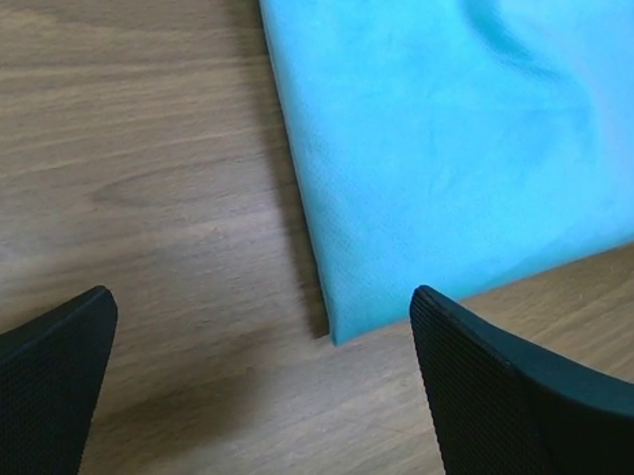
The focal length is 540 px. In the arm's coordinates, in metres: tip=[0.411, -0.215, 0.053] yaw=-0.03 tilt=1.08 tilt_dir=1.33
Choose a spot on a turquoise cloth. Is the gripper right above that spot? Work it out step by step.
Turquoise cloth: at (484, 67)
Where the gripper would land: (225, 303)
Error right in the image ≈ 0.102 m
Error up in the image ≈ 0.095 m
Image right, in the arm's axes = (cos(yaw), sin(yaw)) = (cos(-0.03), sin(-0.03)) = (1.000, -0.030)
Image up, in the arm's axes = (-sin(yaw), cos(yaw)) = (0.030, 1.000)
Move = error right · image right + error up · image up = 0.102 · (1.000, -0.030) + 0.095 · (0.030, 1.000) = (0.105, 0.092) m
Goal = tip + move = (0.411, -0.215) + (0.105, 0.092) = (0.516, -0.123) m
Distance to move = √(0.105² + 0.092²) = 0.140 m
Lined up (within 0.02 m)? 0.140 ≥ 0.02, so no
